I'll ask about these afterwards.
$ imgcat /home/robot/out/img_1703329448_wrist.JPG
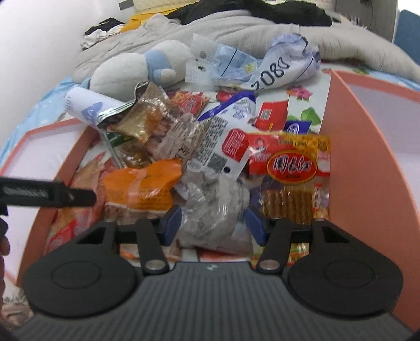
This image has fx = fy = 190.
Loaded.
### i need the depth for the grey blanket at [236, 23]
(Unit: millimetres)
435 millimeters, roughly.

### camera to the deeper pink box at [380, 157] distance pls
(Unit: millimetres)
The deeper pink box at [380, 157] sits about 91 millimeters away.

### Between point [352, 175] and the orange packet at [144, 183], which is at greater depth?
The orange packet at [144, 183].

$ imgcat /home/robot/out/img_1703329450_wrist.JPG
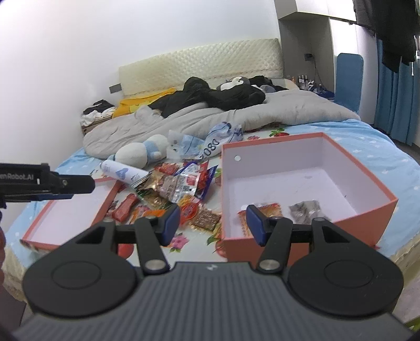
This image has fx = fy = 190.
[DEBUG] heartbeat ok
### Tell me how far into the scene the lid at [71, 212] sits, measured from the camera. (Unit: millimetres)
It's about 518 millimeters away.

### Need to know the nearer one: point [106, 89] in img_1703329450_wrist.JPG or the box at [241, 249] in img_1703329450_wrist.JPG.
Looks like the box at [241, 249] in img_1703329450_wrist.JPG.

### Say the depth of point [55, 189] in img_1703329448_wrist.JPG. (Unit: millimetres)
I'd say 106 millimeters.

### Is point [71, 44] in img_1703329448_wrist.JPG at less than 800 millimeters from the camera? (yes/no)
No

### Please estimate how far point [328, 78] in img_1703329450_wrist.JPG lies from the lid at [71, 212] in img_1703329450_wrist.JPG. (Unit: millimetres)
Straight line: 2260 millimeters.

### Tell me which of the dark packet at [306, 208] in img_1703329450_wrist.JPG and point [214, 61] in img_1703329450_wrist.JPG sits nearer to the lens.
Should be the dark packet at [306, 208] in img_1703329450_wrist.JPG.

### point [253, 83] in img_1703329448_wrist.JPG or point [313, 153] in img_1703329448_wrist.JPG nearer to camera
Point [313, 153] in img_1703329448_wrist.JPG, I think.

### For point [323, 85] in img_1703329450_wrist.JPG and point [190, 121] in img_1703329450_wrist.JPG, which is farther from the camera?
I think point [323, 85] in img_1703329450_wrist.JPG.

